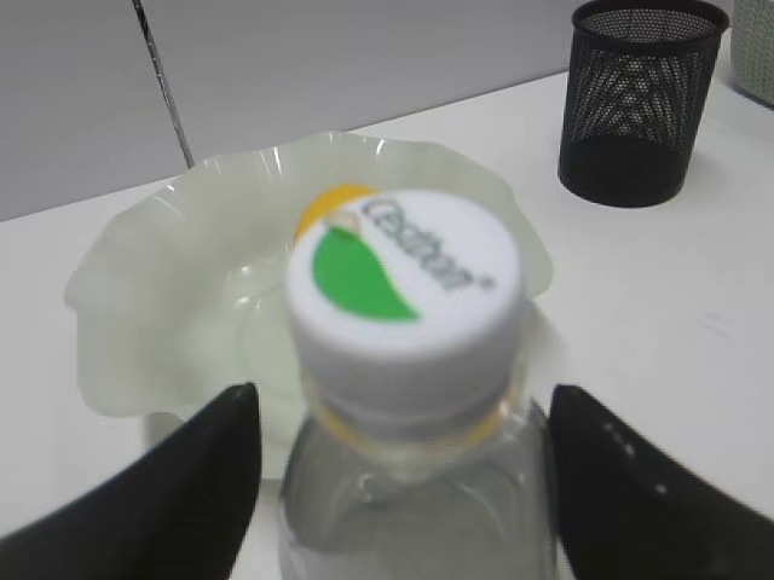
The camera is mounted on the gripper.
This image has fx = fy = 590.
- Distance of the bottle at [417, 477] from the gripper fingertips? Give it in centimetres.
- 3.6 centimetres
